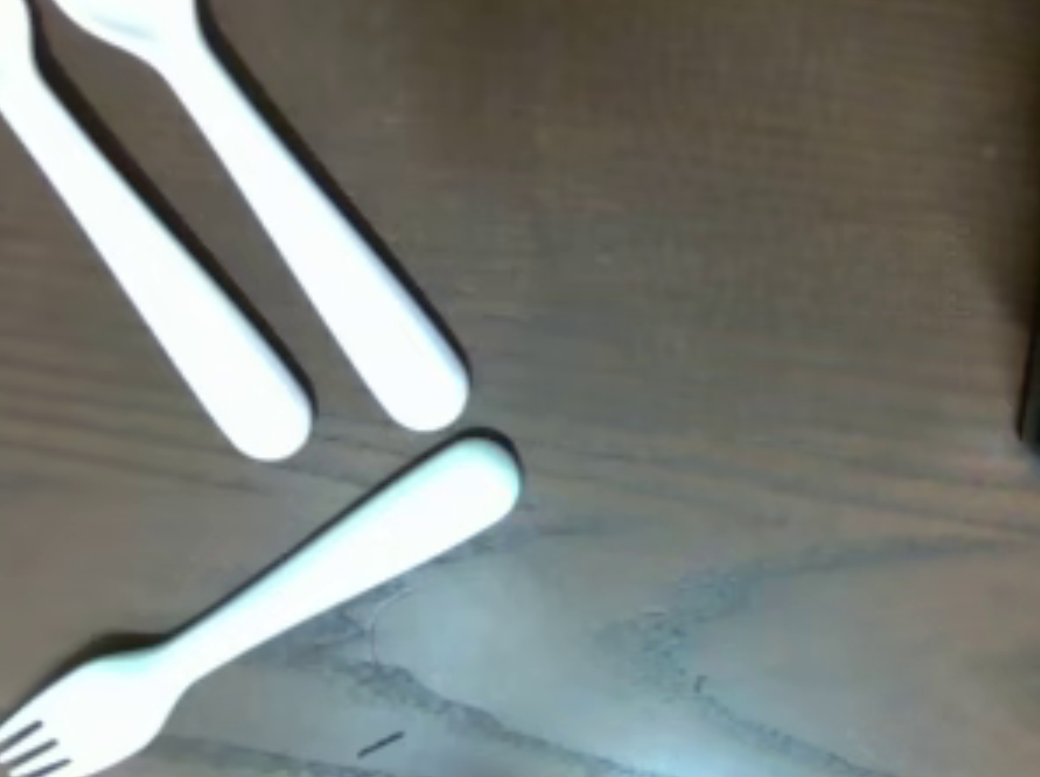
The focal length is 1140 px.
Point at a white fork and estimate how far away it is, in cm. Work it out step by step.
Location: (99, 715)
Opposite edges: (8, 768), (516, 464)
Apparent span = √((516 − 8)² + (768 − 464)²) = 592 px
Physical span ≈ 15.9 cm
Depth = focal length × physical span / apparent span = 1140 × 15.9 / 592 = 30.6 cm
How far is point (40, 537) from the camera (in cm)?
28.9
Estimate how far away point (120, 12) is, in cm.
25.8
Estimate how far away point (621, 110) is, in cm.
27.4
